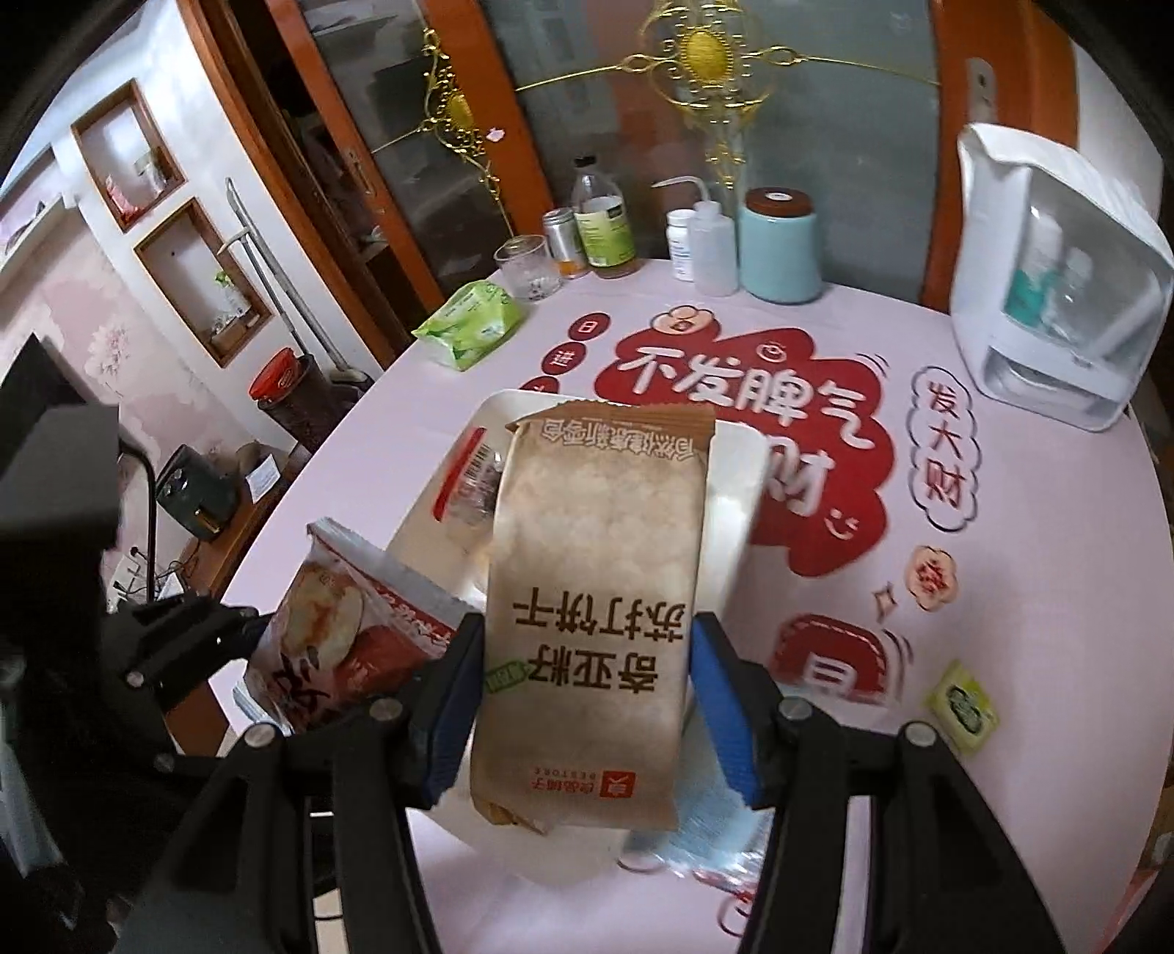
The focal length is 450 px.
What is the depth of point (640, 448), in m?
0.118
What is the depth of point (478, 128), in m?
0.528
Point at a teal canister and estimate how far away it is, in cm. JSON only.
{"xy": [778, 242], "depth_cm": 42.7}
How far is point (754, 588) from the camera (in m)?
0.319
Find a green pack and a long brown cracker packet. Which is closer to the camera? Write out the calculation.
Green pack: at (469, 323), depth ≈ 56.9 cm
Long brown cracker packet: at (594, 572), depth ≈ 11.2 cm
Compare the depths: 11.2 < 56.9
Closer: long brown cracker packet
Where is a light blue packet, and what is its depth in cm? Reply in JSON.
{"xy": [704, 829], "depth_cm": 20.9}
